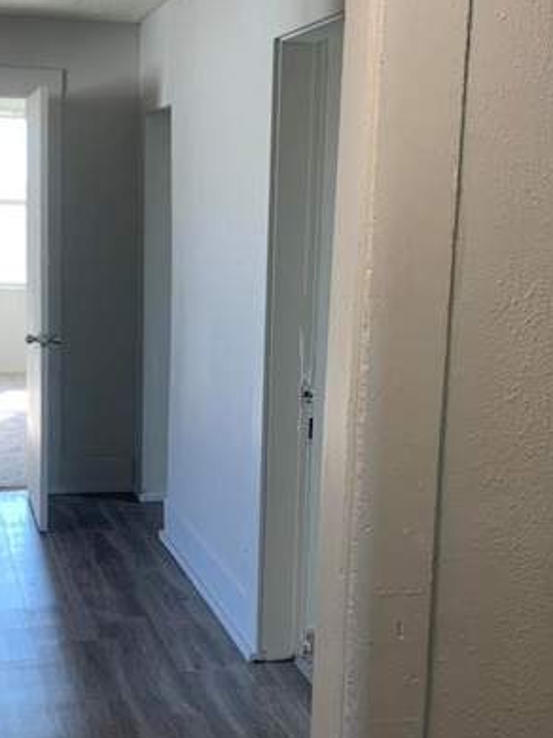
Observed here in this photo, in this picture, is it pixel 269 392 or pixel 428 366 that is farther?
pixel 269 392

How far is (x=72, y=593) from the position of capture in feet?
15.9

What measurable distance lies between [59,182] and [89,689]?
9.04ft

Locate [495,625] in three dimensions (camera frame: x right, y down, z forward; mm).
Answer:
(345, 405, 1899)

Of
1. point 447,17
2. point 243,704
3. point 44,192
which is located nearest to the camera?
point 447,17

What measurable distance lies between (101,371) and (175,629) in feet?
7.16

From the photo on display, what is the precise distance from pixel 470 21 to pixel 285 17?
2238 mm

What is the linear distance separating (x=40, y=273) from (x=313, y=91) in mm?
2033

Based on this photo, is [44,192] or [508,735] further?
[44,192]

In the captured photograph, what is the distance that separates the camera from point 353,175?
180cm

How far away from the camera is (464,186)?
1.79 m

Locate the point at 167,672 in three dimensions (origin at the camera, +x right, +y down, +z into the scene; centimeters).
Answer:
(-37, 104, 409)

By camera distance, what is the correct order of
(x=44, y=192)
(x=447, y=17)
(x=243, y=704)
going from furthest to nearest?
1. (x=44, y=192)
2. (x=243, y=704)
3. (x=447, y=17)

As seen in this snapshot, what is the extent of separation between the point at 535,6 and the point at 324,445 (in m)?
0.72

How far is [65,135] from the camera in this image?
6.17 meters

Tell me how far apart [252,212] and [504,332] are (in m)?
2.51

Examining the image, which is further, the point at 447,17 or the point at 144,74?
the point at 144,74

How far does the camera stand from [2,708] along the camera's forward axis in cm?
375

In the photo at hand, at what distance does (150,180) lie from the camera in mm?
6111

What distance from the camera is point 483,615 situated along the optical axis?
6.20 feet

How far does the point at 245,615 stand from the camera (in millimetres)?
4334

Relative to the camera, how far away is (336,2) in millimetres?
3469

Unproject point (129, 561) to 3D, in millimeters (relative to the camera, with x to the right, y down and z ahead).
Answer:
(-647, 848, 5285)
